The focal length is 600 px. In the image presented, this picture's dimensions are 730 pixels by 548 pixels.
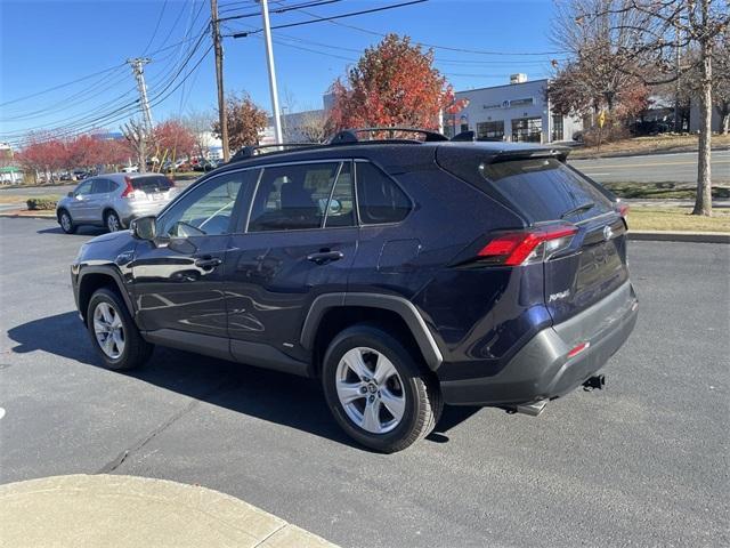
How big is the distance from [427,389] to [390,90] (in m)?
14.4

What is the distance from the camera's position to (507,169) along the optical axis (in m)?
3.37

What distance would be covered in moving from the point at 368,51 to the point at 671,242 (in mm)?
10587

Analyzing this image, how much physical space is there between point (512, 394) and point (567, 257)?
0.77 meters

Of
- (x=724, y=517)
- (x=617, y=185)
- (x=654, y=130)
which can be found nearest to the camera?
(x=724, y=517)

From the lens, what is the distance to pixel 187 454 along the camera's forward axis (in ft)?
12.4

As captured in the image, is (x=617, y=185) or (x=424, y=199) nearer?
(x=424, y=199)

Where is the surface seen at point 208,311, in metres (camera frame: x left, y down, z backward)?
(1.15, 0.27, -4.39)

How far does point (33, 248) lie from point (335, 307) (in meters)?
14.2

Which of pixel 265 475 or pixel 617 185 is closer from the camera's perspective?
pixel 265 475

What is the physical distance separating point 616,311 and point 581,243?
2.09ft

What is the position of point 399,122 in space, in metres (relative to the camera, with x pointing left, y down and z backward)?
(-0.96, -4.19, -16.66)

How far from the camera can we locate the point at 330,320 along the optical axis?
374 cm

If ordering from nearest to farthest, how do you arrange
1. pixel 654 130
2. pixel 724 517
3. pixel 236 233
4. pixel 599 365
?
pixel 724 517, pixel 599 365, pixel 236 233, pixel 654 130

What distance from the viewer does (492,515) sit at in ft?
9.70

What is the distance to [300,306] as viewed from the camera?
12.3 feet

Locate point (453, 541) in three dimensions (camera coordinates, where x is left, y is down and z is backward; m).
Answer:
(-0.41, 1.24, -2.78)

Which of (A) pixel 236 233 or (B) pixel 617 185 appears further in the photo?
(B) pixel 617 185

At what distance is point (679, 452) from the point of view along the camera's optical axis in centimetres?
339

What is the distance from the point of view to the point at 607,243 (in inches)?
140

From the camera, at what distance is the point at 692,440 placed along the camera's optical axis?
11.5ft

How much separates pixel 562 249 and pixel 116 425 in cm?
326

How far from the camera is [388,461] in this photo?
139 inches
